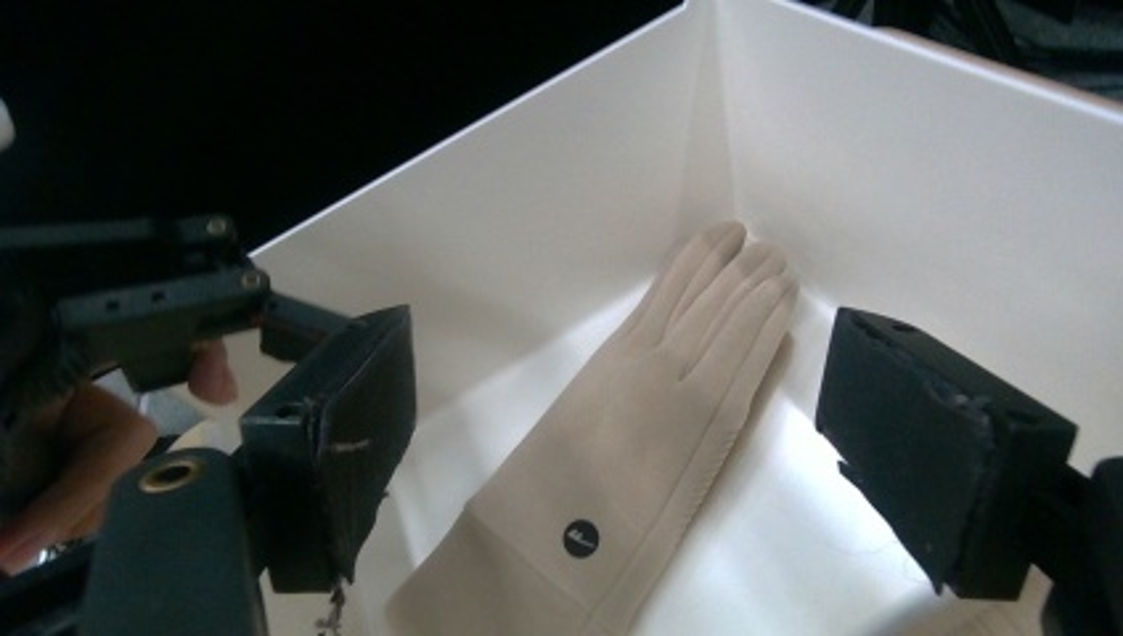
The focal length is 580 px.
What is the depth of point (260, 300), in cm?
16.7
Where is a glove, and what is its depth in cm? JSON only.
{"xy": [663, 398], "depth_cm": 24.5}
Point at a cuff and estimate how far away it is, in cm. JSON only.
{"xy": [578, 539], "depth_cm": 23.3}
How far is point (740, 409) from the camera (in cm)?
23.7
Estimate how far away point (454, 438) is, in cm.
30.3
